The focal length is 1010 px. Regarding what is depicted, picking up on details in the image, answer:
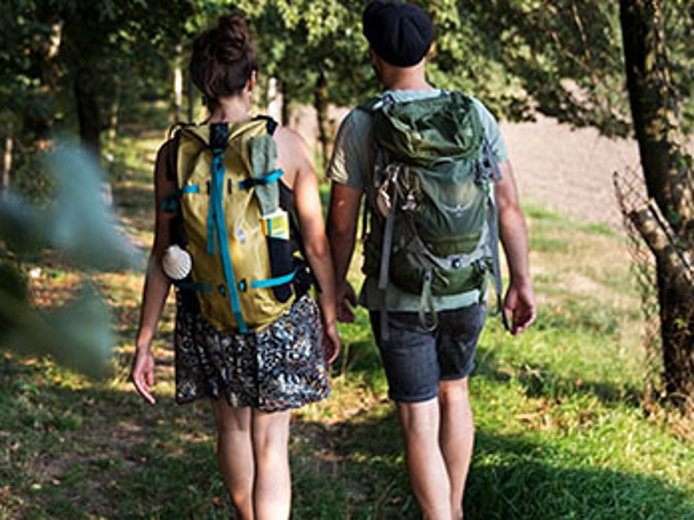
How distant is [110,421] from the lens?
520cm

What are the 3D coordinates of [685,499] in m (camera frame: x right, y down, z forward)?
(1.31, 0.93, 3.96)

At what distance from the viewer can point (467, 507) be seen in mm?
3973

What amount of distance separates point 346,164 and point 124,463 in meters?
2.20

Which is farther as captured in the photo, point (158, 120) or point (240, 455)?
point (158, 120)

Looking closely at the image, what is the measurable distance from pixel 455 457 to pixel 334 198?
3.36ft

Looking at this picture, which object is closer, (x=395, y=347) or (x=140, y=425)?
(x=395, y=347)

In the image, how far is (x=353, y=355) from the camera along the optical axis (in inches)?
253

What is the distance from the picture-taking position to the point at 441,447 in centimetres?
356

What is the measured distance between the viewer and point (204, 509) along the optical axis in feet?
12.8

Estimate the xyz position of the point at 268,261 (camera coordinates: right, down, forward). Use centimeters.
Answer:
(-23, 1, 292)

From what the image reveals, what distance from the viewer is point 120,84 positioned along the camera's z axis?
1613cm

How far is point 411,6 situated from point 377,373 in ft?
10.6

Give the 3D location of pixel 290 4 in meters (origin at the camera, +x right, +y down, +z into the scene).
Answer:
(-0.61, -2.74, 10.86)

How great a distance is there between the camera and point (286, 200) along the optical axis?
305cm

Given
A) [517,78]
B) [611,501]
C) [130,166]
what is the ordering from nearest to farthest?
1. [611,501]
2. [517,78]
3. [130,166]

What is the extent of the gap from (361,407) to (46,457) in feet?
5.60

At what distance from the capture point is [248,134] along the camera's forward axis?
9.45ft

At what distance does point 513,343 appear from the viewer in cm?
662

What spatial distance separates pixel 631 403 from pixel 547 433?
2.52 feet

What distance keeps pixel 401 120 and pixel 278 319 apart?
2.29 feet

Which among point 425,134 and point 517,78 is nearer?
point 425,134

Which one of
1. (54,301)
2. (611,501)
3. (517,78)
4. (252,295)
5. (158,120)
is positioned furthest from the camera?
(158,120)
